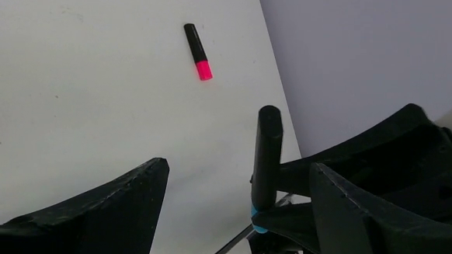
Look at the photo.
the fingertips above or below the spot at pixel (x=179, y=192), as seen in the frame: above
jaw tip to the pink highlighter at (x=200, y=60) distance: 17.2 inches
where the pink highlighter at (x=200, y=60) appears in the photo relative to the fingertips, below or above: above
